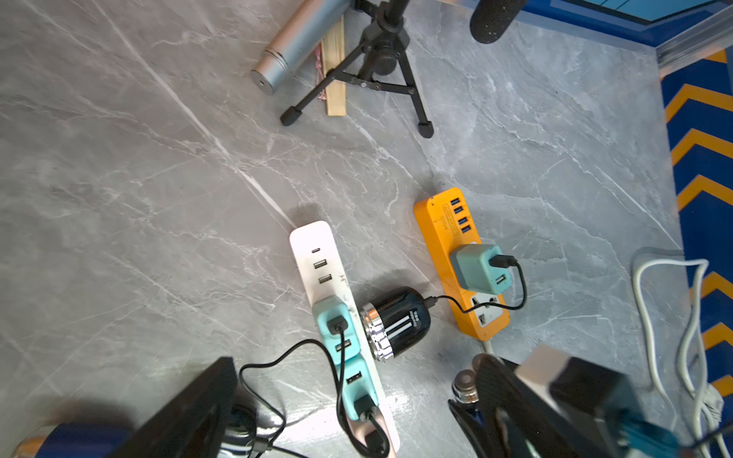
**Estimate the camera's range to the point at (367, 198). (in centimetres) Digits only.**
29.1

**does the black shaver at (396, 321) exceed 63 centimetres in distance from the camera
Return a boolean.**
False

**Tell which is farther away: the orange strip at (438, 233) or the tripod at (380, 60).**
orange strip

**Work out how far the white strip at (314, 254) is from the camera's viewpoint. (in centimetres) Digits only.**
24.3

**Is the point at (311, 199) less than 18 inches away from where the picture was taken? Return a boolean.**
True

